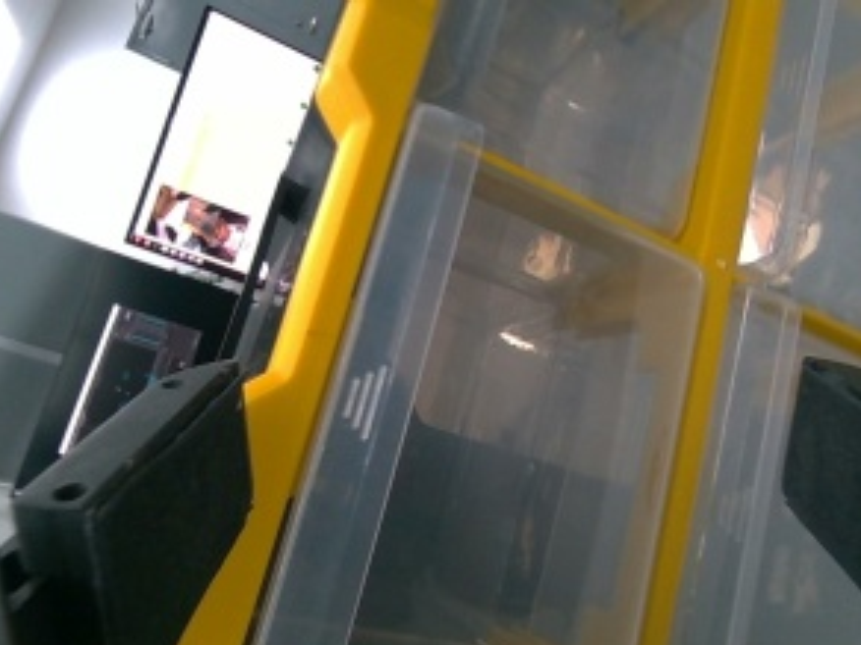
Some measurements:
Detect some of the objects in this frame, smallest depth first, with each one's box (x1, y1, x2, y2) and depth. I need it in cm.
1. clear plastic bin: [422, 0, 725, 236], 16.3 cm
2. computer monitor: [59, 303, 203, 454], 157.7 cm
3. computer monitor: [124, 9, 321, 289], 159.1 cm

